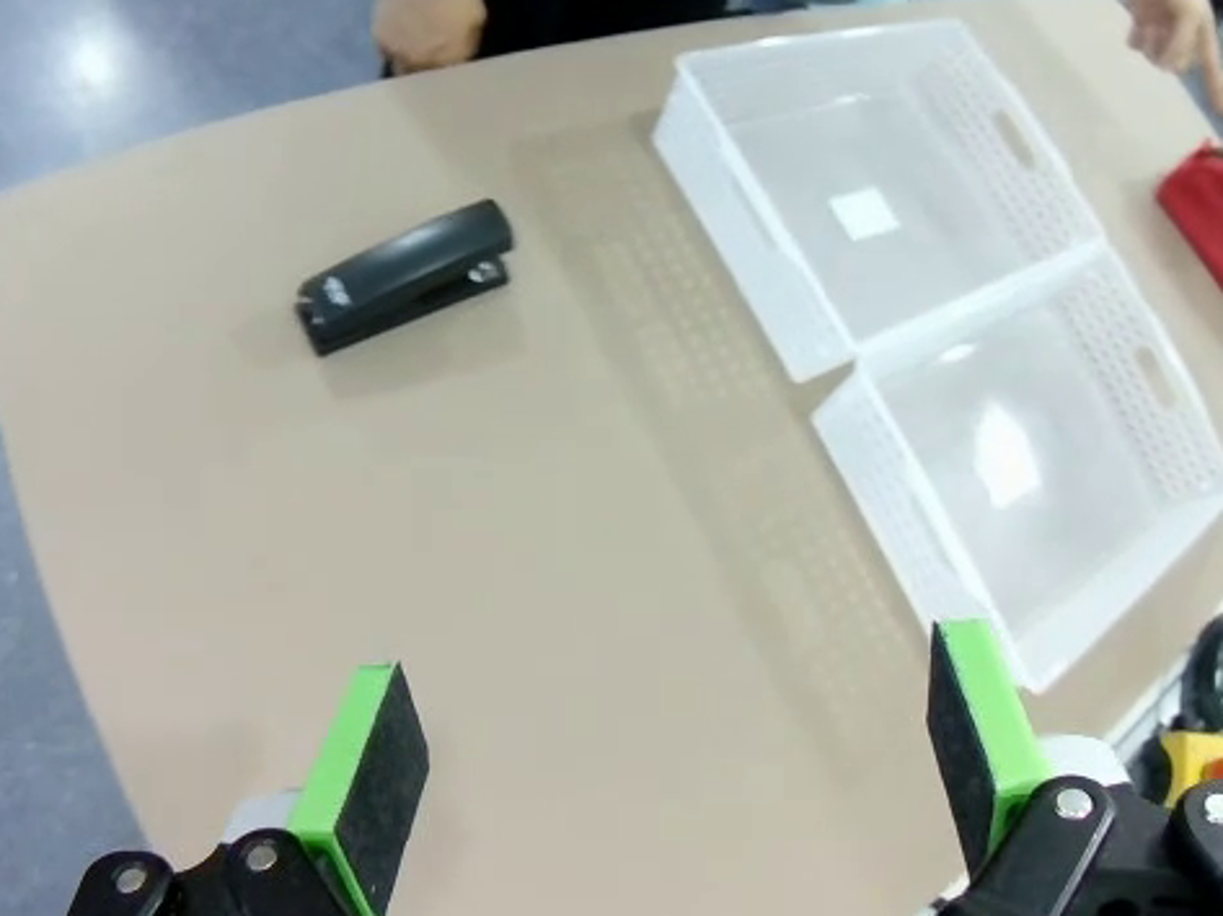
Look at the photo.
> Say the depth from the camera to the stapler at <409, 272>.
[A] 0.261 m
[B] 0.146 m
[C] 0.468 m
C
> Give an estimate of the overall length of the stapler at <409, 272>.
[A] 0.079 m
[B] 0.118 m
B
